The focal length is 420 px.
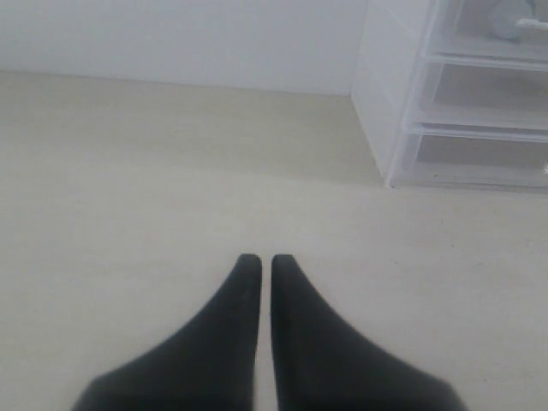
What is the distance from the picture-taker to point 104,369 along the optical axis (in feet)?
0.902

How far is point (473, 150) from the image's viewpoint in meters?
0.455

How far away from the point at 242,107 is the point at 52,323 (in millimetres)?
397

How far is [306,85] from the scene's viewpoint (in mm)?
668

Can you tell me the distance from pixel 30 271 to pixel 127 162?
0.169m

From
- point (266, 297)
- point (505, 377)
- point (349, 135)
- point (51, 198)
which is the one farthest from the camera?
point (349, 135)

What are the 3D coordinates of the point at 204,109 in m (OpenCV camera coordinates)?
(-0.097, -0.110, 0.600)

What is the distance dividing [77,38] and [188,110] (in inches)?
8.09

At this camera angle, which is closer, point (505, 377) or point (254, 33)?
point (505, 377)

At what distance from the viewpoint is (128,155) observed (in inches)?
19.06

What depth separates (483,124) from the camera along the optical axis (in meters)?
0.437

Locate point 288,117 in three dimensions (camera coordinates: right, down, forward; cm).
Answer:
(2.2, -9.8, 59.9)

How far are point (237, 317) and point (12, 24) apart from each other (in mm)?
704

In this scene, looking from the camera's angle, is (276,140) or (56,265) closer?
(56,265)

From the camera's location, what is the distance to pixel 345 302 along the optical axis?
0.335 meters

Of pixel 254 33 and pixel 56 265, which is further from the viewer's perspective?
pixel 254 33

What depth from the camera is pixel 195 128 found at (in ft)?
1.807

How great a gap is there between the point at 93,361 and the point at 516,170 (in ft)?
1.484

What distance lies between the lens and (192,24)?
61.4cm

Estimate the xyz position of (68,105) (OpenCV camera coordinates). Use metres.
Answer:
(-0.276, -0.109, 0.574)

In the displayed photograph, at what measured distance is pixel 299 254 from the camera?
37.4 cm

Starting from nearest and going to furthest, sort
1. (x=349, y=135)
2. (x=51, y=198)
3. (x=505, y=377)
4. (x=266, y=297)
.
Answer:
(x=266, y=297)
(x=505, y=377)
(x=51, y=198)
(x=349, y=135)

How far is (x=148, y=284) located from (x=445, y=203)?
316mm
